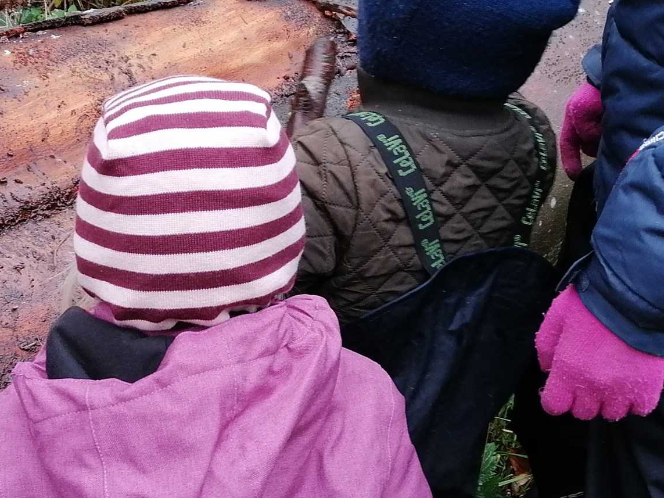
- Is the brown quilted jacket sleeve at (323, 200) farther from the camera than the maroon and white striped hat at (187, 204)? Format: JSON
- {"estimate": true}
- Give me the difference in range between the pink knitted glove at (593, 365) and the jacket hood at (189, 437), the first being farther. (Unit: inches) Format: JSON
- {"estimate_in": 6.3}
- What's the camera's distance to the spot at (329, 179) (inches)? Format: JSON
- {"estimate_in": 46.2}
